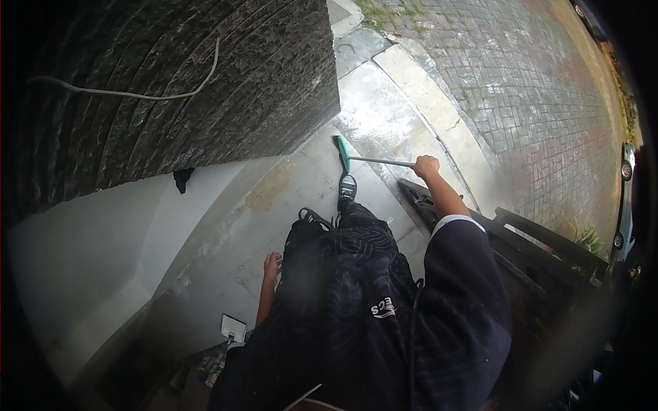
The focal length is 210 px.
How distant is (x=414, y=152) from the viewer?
4.499 ft

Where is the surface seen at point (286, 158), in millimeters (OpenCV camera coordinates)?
(-265, -268, 1338)

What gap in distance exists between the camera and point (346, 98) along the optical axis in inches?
51.54

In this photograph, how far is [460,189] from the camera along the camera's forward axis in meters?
1.422

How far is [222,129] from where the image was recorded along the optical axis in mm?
400

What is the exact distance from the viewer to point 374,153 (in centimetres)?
134.8

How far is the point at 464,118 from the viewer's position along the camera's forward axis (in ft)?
4.502

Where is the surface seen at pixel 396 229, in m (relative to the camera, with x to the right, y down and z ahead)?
(0.489, 0.210, 1.413)

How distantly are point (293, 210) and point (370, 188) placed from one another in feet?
1.732

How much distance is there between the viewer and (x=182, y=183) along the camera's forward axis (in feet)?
2.440

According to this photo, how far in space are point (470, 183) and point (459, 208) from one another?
4.537ft

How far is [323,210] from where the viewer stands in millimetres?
1420

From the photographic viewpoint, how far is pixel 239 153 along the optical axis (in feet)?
2.010

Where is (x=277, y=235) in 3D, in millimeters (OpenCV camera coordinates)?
(-342, 247, 1421)

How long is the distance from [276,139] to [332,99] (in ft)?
1.084
